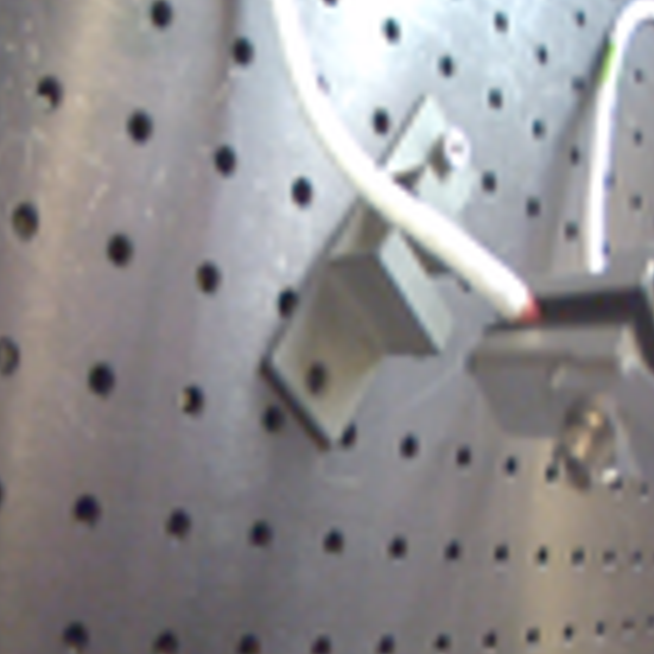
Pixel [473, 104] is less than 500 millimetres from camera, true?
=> Yep.
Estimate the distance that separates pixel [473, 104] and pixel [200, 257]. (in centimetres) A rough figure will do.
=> Roughly 11 centimetres.
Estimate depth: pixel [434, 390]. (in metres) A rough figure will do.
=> Roughly 0.21 metres.
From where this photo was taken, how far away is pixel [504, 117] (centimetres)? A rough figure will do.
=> Roughly 23 centimetres.
